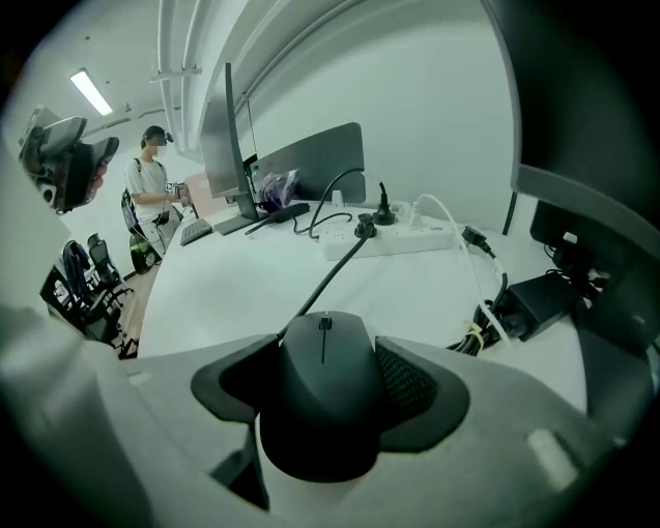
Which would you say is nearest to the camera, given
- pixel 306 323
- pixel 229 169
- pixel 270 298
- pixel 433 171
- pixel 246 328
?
pixel 306 323

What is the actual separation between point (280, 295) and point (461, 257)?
10.72 inches

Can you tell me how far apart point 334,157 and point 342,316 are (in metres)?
0.493

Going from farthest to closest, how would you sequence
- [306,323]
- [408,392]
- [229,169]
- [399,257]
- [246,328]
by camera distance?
[229,169] > [399,257] > [246,328] > [306,323] > [408,392]

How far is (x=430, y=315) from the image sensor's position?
0.446 ft

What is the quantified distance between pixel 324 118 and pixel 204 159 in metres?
0.638

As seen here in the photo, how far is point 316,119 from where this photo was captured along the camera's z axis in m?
0.682

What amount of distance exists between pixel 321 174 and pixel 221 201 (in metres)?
0.999

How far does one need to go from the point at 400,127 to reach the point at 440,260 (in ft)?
1.935

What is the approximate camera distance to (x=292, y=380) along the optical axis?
3.12 inches

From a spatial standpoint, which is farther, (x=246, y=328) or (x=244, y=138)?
(x=244, y=138)

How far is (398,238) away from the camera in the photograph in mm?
225

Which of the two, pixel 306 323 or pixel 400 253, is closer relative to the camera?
pixel 306 323

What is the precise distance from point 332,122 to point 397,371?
96.4 centimetres

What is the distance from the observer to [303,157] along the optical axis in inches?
20.73

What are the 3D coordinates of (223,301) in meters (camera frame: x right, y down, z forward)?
(-0.149, 0.053, 0.192)

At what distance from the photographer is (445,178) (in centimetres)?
45.2

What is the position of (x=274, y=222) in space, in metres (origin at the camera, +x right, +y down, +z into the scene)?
(-0.173, -0.130, 0.459)

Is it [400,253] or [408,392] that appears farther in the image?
[400,253]

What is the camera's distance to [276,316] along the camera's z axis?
0.537ft

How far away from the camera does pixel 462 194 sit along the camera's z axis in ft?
1.419

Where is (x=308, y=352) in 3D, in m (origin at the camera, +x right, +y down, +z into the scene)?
(-0.015, 0.059, 0.097)

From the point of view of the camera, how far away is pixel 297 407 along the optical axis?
65 mm
